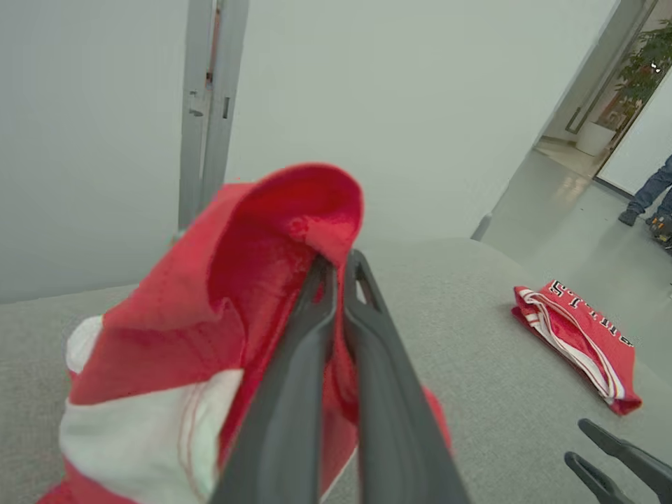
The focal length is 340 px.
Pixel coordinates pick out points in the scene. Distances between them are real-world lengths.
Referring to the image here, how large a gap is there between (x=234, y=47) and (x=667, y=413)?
2.672ft

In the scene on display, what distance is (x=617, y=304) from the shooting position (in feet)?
5.782

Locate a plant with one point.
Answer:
[647,63]

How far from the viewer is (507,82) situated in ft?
2.821

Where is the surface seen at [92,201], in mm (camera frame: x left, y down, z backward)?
(397, -83, -537)

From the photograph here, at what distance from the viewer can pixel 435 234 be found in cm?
113.7

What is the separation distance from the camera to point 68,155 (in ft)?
1.577

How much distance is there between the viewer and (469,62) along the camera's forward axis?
75.5cm

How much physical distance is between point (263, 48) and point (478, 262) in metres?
0.515

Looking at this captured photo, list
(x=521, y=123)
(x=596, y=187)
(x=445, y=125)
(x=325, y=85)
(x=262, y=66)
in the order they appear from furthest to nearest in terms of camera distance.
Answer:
(x=596, y=187) → (x=521, y=123) → (x=445, y=125) → (x=325, y=85) → (x=262, y=66)

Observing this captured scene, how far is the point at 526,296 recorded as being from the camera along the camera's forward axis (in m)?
0.476

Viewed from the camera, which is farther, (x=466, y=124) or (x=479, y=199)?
(x=479, y=199)

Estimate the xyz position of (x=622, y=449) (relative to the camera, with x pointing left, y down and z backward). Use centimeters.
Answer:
(-21.7, 15.0, -25.6)

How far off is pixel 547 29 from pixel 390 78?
470 millimetres

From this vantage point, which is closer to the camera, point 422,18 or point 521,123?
point 422,18

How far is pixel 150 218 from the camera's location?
60.7cm

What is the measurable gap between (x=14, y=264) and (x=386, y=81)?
747 mm

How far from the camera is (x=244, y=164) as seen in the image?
2.083ft

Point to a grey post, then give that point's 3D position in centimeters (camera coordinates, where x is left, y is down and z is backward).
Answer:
[207,104], at (20.8, -24.0, -53.6)

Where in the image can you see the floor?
[582, 232]
